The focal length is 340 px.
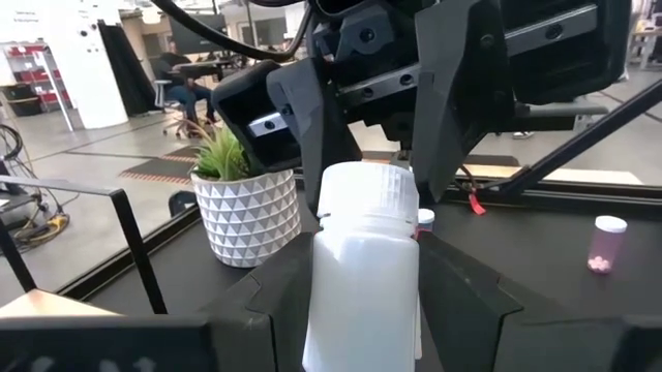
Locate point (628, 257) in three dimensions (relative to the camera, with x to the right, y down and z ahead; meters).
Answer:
(0.353, 0.083, 0.398)

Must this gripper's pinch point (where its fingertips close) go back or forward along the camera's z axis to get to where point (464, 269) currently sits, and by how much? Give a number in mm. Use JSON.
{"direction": "back", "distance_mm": 31}

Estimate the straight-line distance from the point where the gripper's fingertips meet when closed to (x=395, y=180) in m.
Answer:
0.02

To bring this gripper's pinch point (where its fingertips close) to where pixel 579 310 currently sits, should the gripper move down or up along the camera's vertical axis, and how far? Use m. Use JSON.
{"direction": "down", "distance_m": 0.103}

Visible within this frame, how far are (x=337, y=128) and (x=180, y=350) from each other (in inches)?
5.04

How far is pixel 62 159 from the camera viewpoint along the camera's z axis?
145.11 inches

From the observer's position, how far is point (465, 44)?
12.1cm

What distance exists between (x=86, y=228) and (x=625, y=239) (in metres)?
2.90

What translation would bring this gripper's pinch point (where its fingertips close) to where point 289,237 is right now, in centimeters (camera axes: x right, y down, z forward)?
(-7.1, 4.6, 34.3)

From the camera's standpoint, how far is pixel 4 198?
8.594ft

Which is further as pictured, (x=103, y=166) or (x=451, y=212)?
(x=103, y=166)

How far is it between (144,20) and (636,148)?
5.65m

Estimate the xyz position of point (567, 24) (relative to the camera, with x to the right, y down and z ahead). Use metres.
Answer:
(0.093, -0.066, 0.132)

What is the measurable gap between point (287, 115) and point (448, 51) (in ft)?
0.26

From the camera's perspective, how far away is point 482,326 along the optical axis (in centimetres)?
6.5

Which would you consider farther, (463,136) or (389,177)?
(463,136)

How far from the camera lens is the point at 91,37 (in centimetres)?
436.8

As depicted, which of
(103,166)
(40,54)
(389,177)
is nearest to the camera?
(389,177)

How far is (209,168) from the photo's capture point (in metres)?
0.41

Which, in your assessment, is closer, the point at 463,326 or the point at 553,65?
the point at 463,326

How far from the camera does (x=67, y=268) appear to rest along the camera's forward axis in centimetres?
194.4

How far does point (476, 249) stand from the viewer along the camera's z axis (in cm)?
43.9

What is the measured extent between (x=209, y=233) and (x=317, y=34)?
1.111ft

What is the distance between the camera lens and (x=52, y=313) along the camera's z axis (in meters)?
0.33

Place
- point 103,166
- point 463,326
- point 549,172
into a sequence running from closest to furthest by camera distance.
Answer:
1. point 463,326
2. point 549,172
3. point 103,166

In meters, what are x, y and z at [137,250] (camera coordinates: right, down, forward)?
(-0.150, 0.047, 0.254)

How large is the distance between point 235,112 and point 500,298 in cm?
16.4
